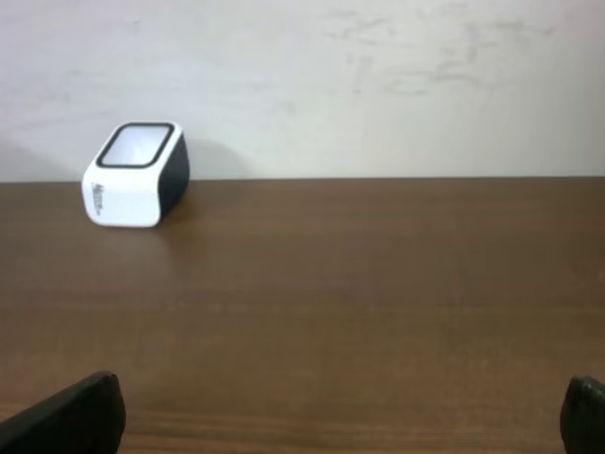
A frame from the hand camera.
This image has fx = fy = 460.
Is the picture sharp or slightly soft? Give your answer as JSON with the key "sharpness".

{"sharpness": "slightly soft"}

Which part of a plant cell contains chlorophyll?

The chloroplast

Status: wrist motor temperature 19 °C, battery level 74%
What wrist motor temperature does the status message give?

19 °C

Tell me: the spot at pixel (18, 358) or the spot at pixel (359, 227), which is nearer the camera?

I'd say the spot at pixel (18, 358).

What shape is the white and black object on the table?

It is a block shape with rounded corners and a sloped top face.

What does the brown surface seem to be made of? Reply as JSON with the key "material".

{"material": "wood"}

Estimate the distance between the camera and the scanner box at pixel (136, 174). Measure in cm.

51.5 centimetres or so.

